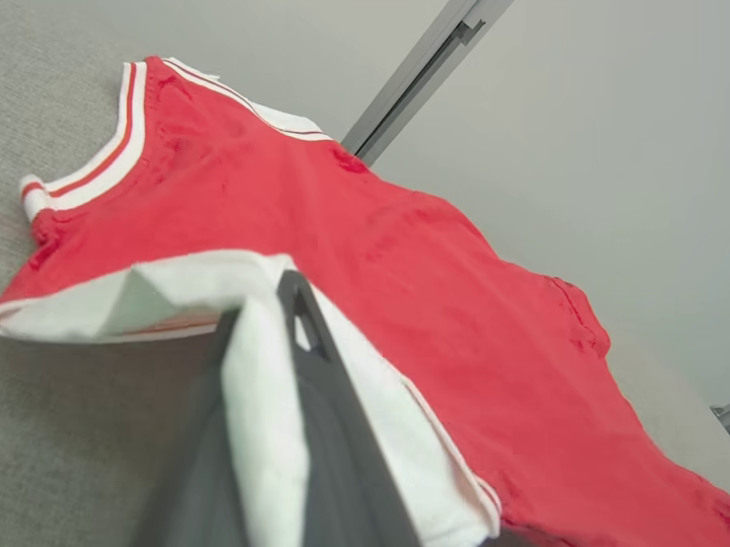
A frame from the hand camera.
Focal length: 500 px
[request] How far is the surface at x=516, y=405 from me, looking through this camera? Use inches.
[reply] 11.7 in
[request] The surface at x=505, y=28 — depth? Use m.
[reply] 0.657 m
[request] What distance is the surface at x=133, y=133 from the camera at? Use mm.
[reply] 249 mm
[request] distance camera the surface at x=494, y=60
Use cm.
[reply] 68.3 cm
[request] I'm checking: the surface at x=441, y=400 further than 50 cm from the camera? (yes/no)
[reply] no
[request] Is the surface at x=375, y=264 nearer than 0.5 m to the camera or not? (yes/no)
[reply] yes
